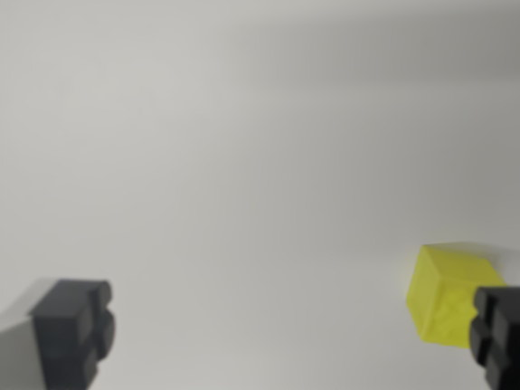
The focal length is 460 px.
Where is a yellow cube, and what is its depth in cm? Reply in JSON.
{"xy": [448, 295], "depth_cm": 33.1}
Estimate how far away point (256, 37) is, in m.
0.33
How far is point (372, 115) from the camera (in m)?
0.35
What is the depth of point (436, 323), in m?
0.34
